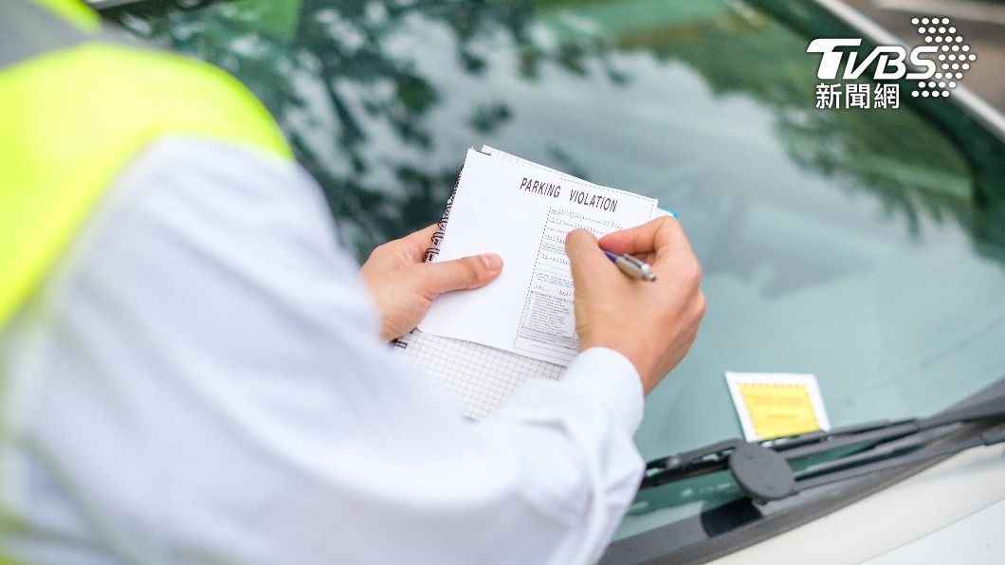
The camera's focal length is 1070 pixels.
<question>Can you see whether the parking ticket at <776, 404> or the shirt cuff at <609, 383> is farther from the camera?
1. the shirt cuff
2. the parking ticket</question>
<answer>2.</answer>
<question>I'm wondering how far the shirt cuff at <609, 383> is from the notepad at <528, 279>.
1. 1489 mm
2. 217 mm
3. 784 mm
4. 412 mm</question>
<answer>2.</answer>
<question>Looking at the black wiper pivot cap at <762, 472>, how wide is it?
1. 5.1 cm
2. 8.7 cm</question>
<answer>1.</answer>
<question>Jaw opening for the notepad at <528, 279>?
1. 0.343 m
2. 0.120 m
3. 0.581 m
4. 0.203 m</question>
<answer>2.</answer>
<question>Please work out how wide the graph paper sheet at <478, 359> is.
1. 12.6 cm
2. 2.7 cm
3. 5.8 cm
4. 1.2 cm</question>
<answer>1.</answer>
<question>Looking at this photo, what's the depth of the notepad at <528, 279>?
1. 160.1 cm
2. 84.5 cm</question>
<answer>2.</answer>
